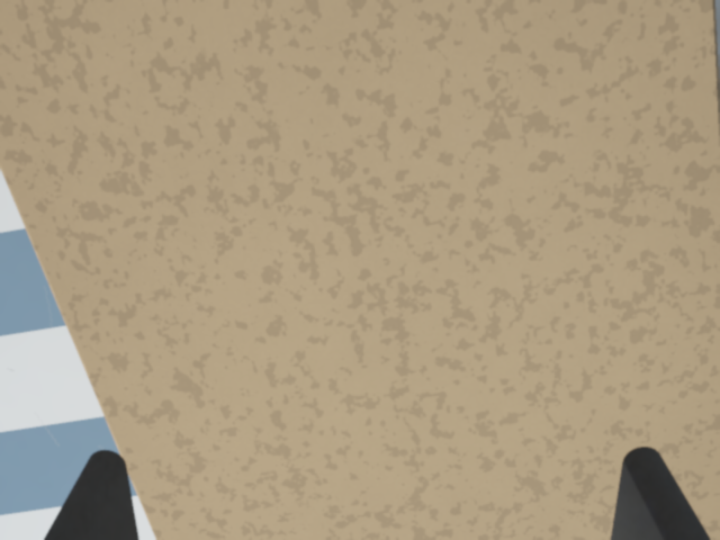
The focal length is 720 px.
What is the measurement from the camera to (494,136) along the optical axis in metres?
0.120

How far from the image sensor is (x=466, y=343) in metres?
0.134

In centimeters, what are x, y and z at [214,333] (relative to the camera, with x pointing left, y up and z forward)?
(2.7, -1.2, 13.3)

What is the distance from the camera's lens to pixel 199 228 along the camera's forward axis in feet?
0.412

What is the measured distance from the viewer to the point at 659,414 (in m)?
0.139

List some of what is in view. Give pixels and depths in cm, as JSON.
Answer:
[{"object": "box", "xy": [379, 253], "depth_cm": 12.7}]

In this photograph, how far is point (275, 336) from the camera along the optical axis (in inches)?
5.24

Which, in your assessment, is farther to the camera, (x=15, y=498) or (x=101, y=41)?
(x=15, y=498)

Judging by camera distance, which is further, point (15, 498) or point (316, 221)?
point (15, 498)

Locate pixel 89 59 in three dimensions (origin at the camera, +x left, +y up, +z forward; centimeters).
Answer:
(4.3, 3.4, 11.5)

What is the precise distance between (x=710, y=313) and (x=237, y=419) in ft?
0.296

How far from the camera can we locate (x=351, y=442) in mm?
142

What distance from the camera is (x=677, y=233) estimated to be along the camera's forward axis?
0.126m

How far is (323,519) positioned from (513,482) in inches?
1.55

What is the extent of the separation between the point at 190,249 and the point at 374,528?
0.069 m

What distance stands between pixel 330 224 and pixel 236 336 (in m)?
0.028

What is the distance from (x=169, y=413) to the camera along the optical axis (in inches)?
5.48

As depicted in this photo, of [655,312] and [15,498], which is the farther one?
[15,498]
